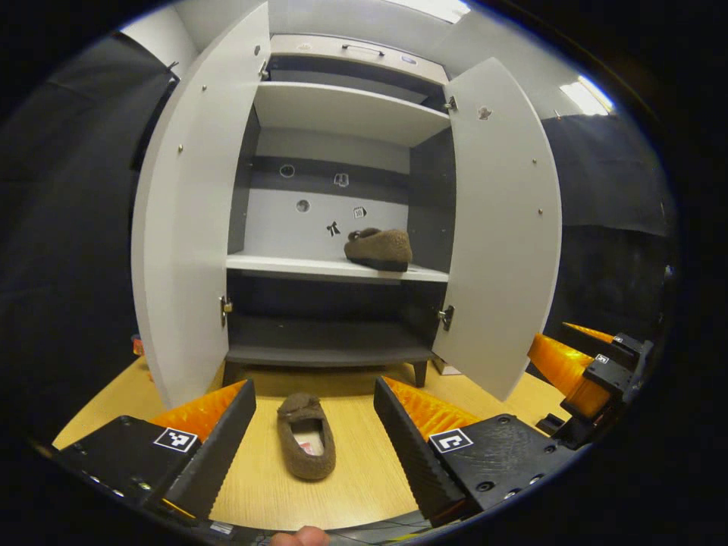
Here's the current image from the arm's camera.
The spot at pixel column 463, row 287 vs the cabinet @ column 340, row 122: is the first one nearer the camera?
Yes.

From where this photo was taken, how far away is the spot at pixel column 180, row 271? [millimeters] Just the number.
212

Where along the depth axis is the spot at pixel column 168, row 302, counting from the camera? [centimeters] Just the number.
18.6

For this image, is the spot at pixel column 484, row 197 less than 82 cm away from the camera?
Yes.

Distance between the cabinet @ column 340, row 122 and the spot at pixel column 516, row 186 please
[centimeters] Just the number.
47.4

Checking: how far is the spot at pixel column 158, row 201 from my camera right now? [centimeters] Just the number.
14.9

